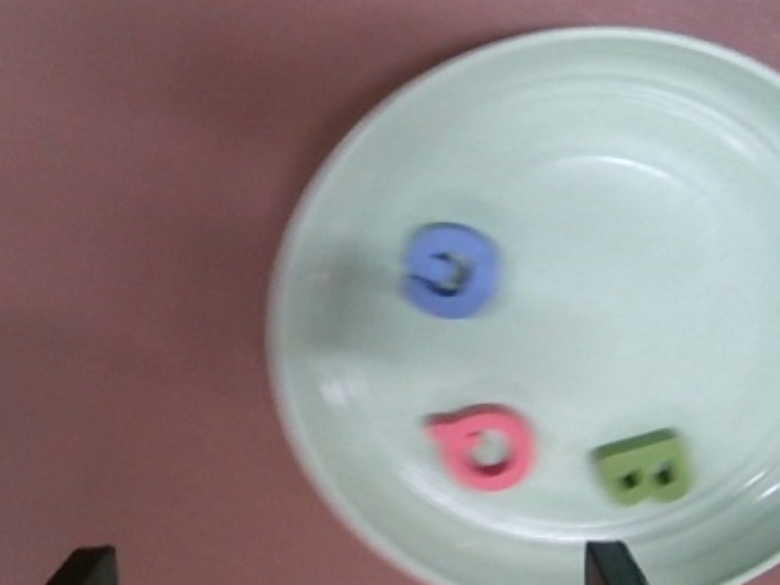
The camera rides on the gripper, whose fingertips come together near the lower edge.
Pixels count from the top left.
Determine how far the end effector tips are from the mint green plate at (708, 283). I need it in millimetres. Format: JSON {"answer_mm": 156}
